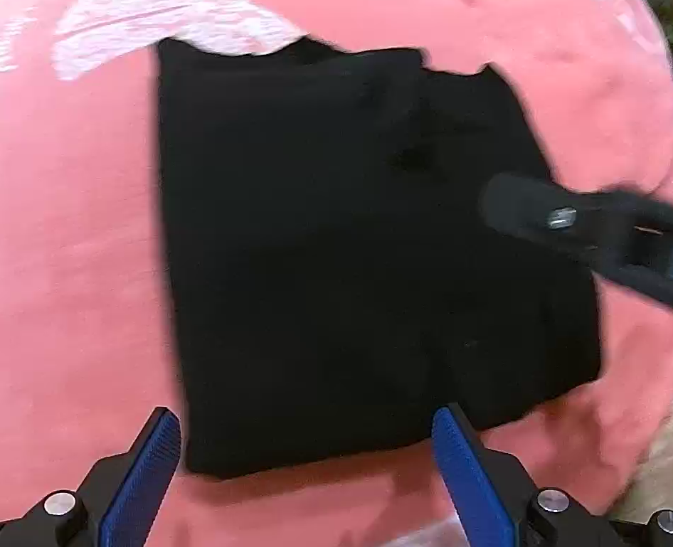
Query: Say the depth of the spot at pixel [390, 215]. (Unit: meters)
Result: 0.244 m
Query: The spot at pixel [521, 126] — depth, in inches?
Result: 11.0 in
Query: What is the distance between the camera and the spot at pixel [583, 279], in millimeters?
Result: 239 mm
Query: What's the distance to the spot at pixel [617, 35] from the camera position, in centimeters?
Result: 39.5 cm
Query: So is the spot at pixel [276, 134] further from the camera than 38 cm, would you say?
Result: nope
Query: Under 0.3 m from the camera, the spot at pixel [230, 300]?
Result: yep
